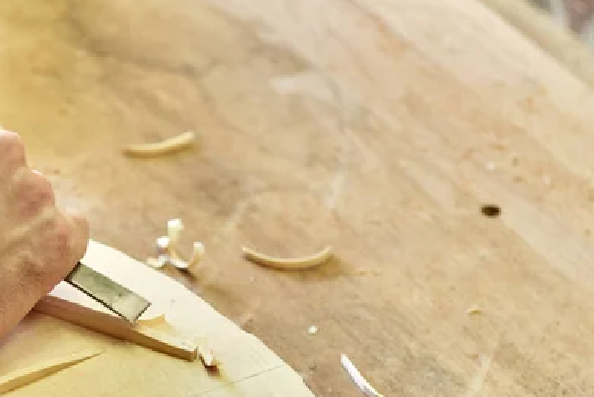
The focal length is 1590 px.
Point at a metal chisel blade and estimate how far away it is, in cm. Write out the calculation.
Position in the image: (109, 293)
Opposite edges: (72, 272), (143, 311)
Apparent size = √((143 − 72)² + (311 − 272)²) = 81 px
Actual size ≈ 3.2 cm
Depth = focal length × actual size ÷ apparent size = 1590 × 3.2 ÷ 81 = 62.8 cm
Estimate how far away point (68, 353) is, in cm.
62.4
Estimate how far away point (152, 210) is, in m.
0.733
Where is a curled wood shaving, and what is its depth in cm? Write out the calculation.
Position in the image: (288, 261)
Opposite edges: (244, 256), (328, 259)
Apparent size = √((328 − 244)² + (259 − 256)²) = 84 px
Actual size ≈ 3.8 cm
Depth = focal length × actual size ÷ apparent size = 1590 × 3.8 ÷ 84 = 71.9 cm
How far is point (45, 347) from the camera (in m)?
0.625
